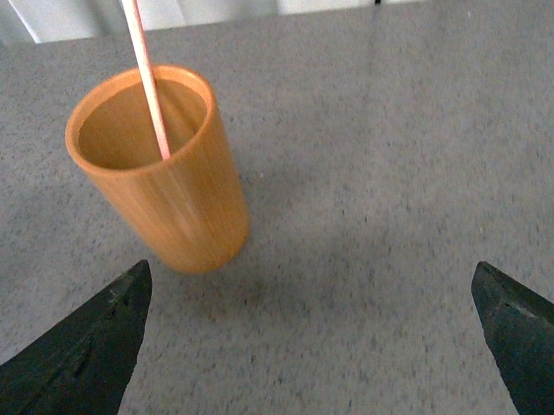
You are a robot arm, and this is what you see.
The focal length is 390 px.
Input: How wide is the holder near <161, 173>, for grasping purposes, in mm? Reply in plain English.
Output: The holder near <161, 173> is roughly 75 mm across.
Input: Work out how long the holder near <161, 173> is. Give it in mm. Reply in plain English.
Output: The length of the holder near <161, 173> is about 145 mm.
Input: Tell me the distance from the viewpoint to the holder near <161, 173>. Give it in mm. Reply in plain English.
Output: The picture puts the holder near <161, 173> at a depth of 188 mm.
